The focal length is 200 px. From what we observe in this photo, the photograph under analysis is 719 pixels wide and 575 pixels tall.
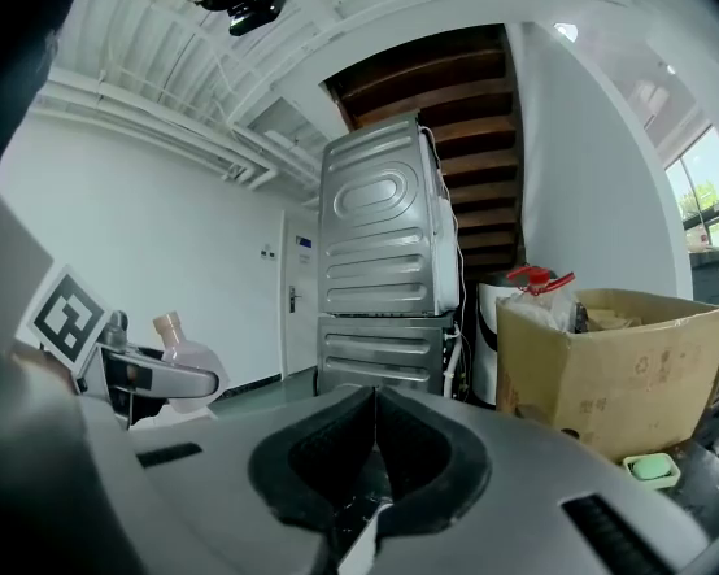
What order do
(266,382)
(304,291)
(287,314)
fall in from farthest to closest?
(304,291), (287,314), (266,382)

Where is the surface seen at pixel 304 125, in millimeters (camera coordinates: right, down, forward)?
(-544, -1521, 1527)

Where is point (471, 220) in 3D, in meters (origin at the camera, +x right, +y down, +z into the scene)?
(1.044, -0.640, 1.621)

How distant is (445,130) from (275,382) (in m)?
2.934

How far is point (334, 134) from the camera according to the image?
56.70 inches

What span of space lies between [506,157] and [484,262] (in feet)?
3.708

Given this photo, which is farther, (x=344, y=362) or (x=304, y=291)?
(x=304, y=291)

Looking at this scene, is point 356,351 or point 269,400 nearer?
point 356,351

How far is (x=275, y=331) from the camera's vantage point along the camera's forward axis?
2.192 metres

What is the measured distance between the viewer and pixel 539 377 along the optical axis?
10.21 inches

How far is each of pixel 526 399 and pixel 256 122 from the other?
2328mm

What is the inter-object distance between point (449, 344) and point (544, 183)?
148.4 cm

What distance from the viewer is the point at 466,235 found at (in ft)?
5.990

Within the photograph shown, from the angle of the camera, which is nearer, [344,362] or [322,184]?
[344,362]

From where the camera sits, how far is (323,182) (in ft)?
2.712

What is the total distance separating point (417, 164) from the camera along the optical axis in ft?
2.029

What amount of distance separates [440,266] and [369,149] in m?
0.563

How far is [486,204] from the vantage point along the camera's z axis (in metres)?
1.473

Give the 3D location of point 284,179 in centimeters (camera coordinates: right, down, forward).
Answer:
(-94.7, -133.9, 222.6)

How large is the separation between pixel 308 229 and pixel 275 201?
61.1cm

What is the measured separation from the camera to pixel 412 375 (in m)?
0.592

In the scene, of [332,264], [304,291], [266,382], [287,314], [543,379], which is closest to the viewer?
[543,379]

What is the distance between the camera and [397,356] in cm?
62.0
